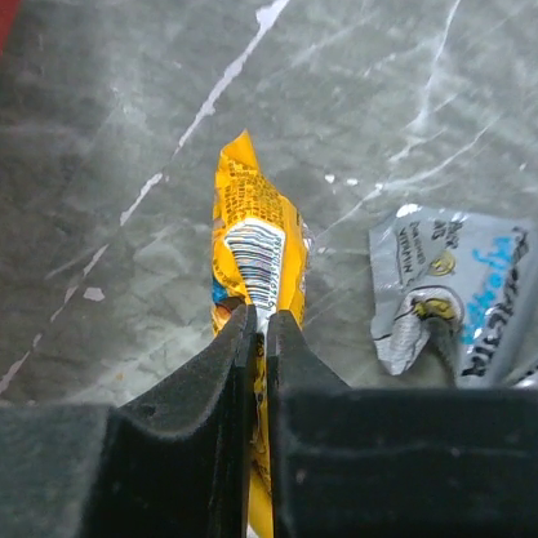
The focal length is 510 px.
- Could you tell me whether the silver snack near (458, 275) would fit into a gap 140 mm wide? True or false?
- True
